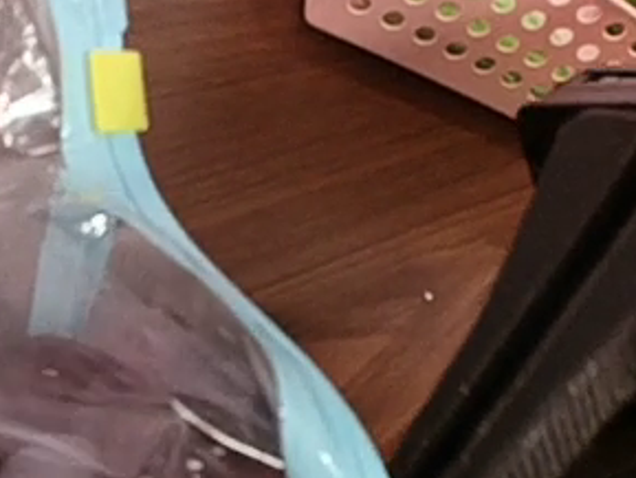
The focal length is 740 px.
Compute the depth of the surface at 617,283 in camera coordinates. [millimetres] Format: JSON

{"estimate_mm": 88}

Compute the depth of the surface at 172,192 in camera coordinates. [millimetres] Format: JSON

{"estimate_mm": 221}

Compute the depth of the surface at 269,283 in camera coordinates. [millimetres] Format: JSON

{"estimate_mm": 221}

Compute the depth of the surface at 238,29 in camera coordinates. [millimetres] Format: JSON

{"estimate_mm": 272}

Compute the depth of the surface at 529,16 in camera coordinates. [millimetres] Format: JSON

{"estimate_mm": 271}

